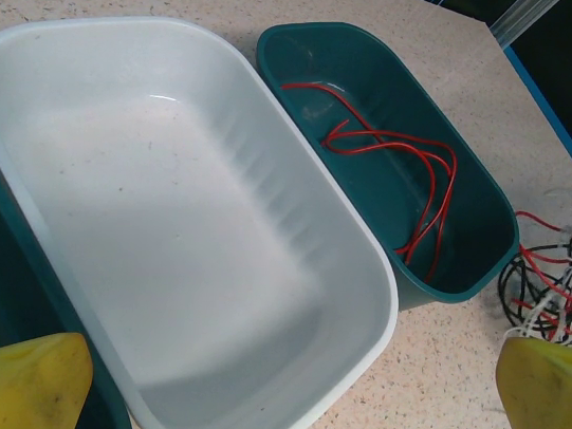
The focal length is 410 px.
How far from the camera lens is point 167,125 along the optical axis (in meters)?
0.30

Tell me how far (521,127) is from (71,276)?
629 mm

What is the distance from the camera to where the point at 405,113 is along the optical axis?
38.5cm

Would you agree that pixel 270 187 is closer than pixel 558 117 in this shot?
Yes

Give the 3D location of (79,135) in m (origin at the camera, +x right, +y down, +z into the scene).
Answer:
(-0.133, -0.051, 0.264)

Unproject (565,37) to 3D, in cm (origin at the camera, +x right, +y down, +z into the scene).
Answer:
(47.9, -30.4, 69.2)

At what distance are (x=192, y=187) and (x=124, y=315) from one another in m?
0.10

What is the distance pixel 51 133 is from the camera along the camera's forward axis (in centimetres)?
25.5

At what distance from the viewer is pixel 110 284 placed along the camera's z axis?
0.23 m

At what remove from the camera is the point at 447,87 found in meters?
0.55

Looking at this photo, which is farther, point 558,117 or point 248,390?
point 558,117

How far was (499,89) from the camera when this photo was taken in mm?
623

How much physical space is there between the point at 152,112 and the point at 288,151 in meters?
0.11

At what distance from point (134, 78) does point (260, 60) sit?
0.09 metres

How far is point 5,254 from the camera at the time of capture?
7.03 inches

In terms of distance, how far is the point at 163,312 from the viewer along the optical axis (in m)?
0.24

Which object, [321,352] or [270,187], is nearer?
[321,352]
